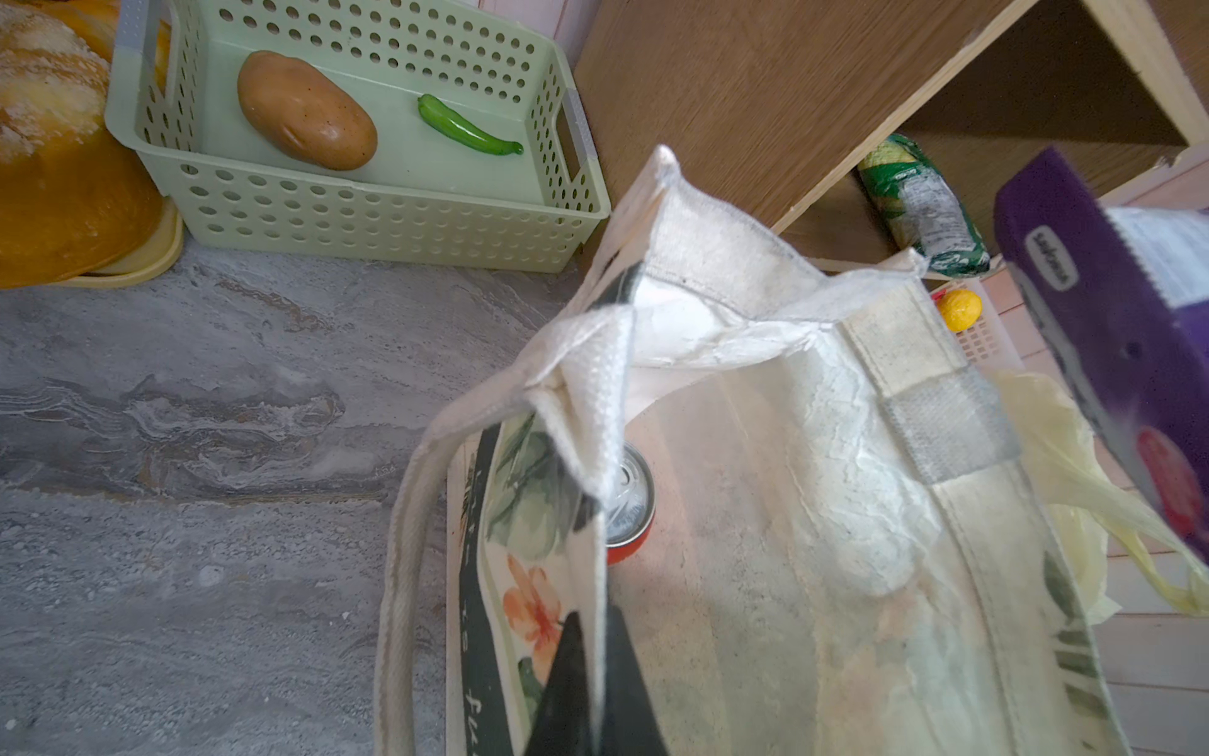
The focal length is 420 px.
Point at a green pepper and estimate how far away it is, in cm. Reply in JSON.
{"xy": [438, 114], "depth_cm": 38.8}
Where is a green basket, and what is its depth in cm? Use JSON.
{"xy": [438, 203], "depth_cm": 28.8}
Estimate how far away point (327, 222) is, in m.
0.282
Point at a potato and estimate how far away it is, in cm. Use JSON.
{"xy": [304, 114], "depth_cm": 30.0}
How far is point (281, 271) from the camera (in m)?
0.298
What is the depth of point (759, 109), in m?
0.235
